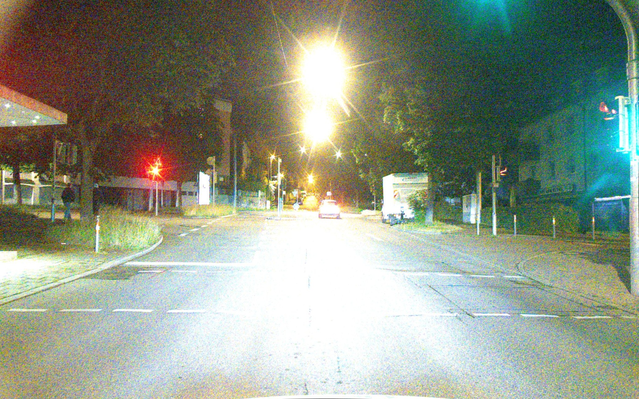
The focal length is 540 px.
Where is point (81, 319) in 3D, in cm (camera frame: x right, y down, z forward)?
(-309, 150, 683)

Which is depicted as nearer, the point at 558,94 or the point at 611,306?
the point at 611,306

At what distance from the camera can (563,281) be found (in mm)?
10427

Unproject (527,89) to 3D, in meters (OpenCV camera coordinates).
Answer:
(10.24, -5.14, 27.14)

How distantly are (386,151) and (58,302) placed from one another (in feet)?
117

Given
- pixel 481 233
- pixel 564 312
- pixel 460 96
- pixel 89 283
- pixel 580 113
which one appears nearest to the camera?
pixel 564 312

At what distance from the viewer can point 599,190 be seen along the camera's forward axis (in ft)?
112

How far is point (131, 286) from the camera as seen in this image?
9625 mm

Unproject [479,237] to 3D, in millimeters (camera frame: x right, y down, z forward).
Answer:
(6310, 1617, 21905)

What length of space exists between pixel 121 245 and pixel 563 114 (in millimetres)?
35057

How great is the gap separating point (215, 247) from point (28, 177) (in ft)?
131

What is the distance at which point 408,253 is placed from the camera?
15.9 m

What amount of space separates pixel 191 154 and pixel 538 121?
29.9 metres

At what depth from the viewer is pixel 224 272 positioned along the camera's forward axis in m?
11.3

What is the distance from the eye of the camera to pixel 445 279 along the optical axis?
10.7 metres

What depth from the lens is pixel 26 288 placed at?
8847 mm

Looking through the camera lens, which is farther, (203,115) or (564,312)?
(203,115)

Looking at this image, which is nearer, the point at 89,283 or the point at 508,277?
the point at 89,283

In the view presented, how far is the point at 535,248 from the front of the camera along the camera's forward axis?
17041 mm

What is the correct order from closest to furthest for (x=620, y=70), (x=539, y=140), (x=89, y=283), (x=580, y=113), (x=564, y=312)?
(x=564, y=312) → (x=89, y=283) → (x=620, y=70) → (x=580, y=113) → (x=539, y=140)

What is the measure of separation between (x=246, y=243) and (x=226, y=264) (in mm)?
5806

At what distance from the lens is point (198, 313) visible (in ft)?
23.7

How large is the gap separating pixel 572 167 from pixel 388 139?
13.7 metres
